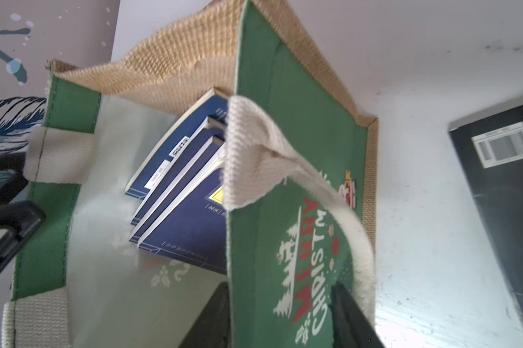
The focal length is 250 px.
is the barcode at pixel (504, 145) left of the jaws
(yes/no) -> no
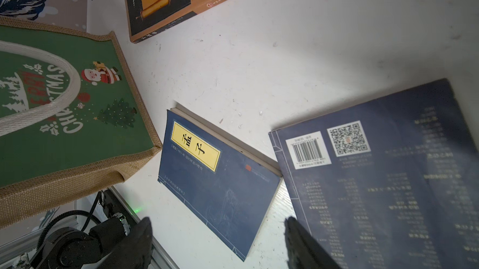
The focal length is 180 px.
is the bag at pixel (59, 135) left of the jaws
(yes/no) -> yes
